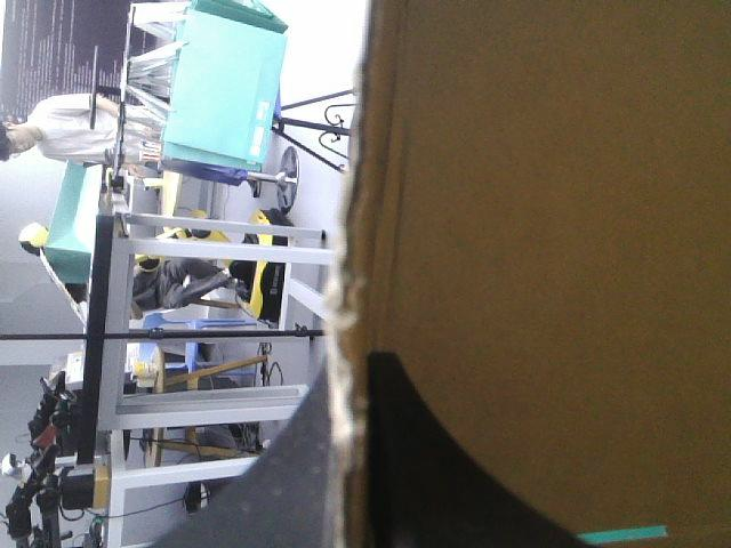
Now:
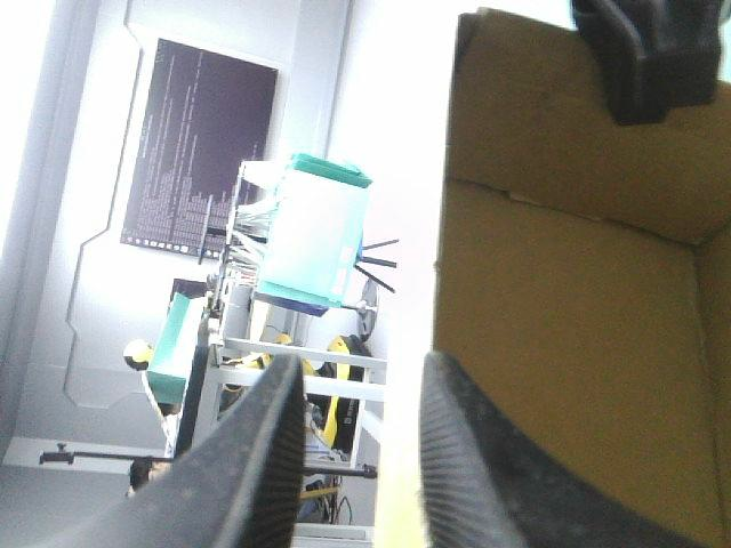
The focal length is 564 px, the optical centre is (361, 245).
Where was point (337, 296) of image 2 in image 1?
[256, 157]
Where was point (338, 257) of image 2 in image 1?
[254, 113]
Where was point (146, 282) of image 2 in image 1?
[35, 164]
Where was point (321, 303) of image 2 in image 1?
[238, 166]
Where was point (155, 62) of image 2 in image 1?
out of view
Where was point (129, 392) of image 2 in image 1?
[33, 283]
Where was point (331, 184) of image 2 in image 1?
[240, 28]
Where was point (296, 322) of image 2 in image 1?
[211, 201]
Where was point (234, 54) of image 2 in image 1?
out of view
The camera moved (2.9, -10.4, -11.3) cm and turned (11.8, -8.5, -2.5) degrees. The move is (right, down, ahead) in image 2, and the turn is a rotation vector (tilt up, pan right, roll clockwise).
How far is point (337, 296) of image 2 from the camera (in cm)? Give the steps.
Match in image 1: (256, 157)
Lens distortion: small
Corrected for the turn = (256, 157) rotated by (-11.8, 8.5, 2.5) degrees = (343, 272)
Parallax in y = 272 - 296 = -24 px
Pixels from centre = 272 - 245 = 27 px
Depth = (focal length * move down - pixels from centre * move ahead) / parallax = (564 * (-10.4) - 27 * (-11.3)) / (-24) = (-5865.6 - (-305.1)) / (-24) = -5560.5 / (-24) = 231.7 cm
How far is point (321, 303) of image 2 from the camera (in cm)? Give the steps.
Match in image 1: (238, 166)
Lens distortion: small
Corrected for the turn = (238, 166) rotated by (-11.8, 8.5, 2.5) degrees = (325, 280)
Parallax in y = 280 - 303 = -23 px
Pixels from centre = 280 - 245 = 35 px
Depth = (focal length * move down - pixels from centre * move ahead) / parallax = (564 * (-10.4) - 35 * (-11.3)) / (-23) = (-5865.6 - (-395.5)) / (-23) = -5470.1 / (-23) = 237.8 cm
